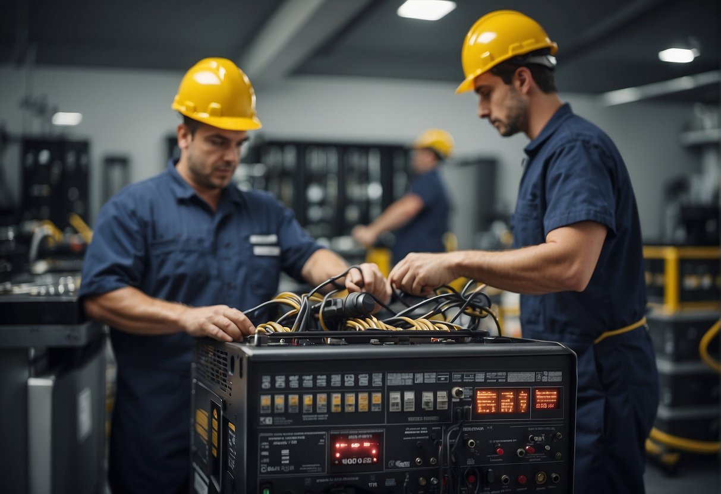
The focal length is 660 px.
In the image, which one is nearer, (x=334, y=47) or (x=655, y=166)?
(x=334, y=47)

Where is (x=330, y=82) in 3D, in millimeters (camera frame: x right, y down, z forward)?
(-362, -2010, 8039)

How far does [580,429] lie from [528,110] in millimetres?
710

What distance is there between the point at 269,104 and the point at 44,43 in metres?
2.46

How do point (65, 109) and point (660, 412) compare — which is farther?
point (65, 109)

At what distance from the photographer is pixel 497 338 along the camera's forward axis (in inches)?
39.4

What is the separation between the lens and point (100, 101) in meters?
7.58

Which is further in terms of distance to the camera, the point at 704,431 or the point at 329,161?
the point at 329,161

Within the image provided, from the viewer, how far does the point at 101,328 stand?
1737mm

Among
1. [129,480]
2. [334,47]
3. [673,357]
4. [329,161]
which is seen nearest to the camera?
[129,480]

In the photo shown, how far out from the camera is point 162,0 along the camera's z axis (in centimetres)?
527

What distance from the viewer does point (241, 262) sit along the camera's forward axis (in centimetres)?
166

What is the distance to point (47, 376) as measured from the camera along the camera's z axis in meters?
1.56

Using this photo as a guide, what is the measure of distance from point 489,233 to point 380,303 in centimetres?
688

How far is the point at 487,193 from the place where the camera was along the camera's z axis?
8.20m

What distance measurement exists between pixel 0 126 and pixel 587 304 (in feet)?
24.6

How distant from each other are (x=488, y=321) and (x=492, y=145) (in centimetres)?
447

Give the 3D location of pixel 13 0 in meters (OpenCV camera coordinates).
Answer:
(-2.80, -2.00, 5.33)

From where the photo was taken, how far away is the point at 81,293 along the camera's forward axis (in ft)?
4.80

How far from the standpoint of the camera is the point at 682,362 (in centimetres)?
340

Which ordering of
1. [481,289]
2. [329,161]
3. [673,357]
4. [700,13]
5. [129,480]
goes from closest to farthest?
[481,289]
[129,480]
[673,357]
[700,13]
[329,161]

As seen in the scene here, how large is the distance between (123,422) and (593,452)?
1042 mm

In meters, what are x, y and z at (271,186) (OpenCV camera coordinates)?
(-1.03, -0.71, 7.65)
